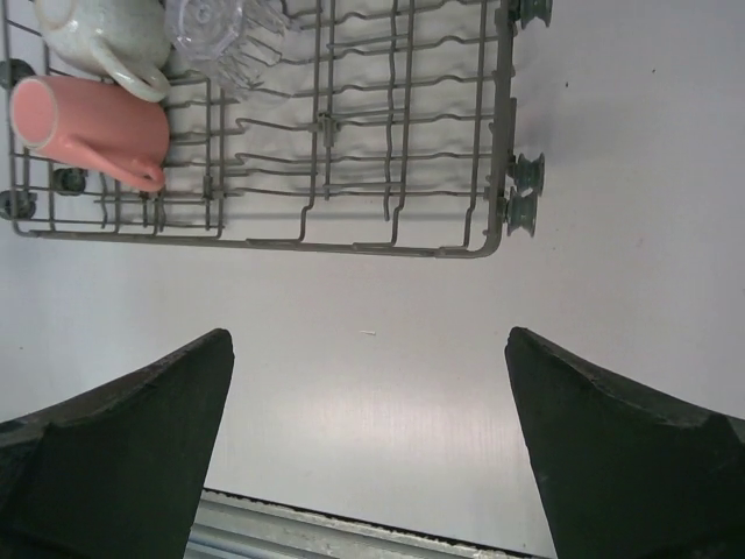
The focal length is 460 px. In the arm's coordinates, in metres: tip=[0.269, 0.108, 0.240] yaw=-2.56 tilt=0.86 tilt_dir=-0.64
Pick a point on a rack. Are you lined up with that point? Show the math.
Rack: pixel (389, 157)
Where the gripper would land if lowered straight down: (478, 273)
Error right in the picture: about -0.075 m
Error up in the picture: about 0.094 m
Picture right, in the arm's axes = (cos(yaw), sin(yaw)) = (cos(-2.56), sin(-2.56)) = (-0.836, -0.549)
Picture up, in the arm's axes = (-sin(yaw), cos(yaw)) = (0.549, -0.836)
Move = error right * picture right + error up * picture up = -0.075 * (-0.836, -0.549) + 0.094 * (0.549, -0.836) = (0.114, -0.037) m
New position = tip + move = (0.269, 0.108) + (0.114, -0.037) = (0.383, 0.071) m
Distance to move = sqrt(0.114^2 + (-0.037)^2) = 0.120 m
Lined up (within 0.02 m)? 0.120 >= 0.02, so no
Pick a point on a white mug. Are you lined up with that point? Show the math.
White mug: pixel (105, 37)
Where the gripper would land if lowered straight down: (478, 273)
Error right in the picture: about -0.308 m
Error up in the picture: about 0.199 m
Picture right, in the arm's axes = (cos(yaw), sin(yaw)) = (cos(-2.56), sin(-2.56)) = (-0.836, -0.549)
Picture up, in the arm's axes = (-sin(yaw), cos(yaw)) = (0.549, -0.836)
Move = error right * picture right + error up * picture up = -0.308 * (-0.836, -0.549) + 0.199 * (0.549, -0.836) = (0.367, 0.003) m
New position = tip + move = (0.269, 0.108) + (0.367, 0.003) = (0.636, 0.111) m
Distance to move = sqrt(0.367^2 + 0.003^2) = 0.367 m
Lined up (within 0.02 m)? 0.367 >= 0.02, so no
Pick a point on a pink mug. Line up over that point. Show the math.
Pink mug: pixel (82, 122)
Where the gripper would land if lowered straight down: (478, 273)
Error right in the picture: about -0.311 m
Error up in the picture: about 0.123 m
Picture right, in the arm's axes = (cos(yaw), sin(yaw)) = (cos(-2.56), sin(-2.56)) = (-0.836, -0.549)
Picture up, in the arm's axes = (-sin(yaw), cos(yaw)) = (0.549, -0.836)
Move = error right * picture right + error up * picture up = -0.311 * (-0.836, -0.549) + 0.123 * (0.549, -0.836) = (0.328, 0.068) m
New position = tip + move = (0.269, 0.108) + (0.328, 0.068) = (0.597, 0.176) m
Distance to move = sqrt(0.328^2 + 0.068^2) = 0.335 m
Lined up to begin with (within 0.02 m)? 0.335 >= 0.02, so no
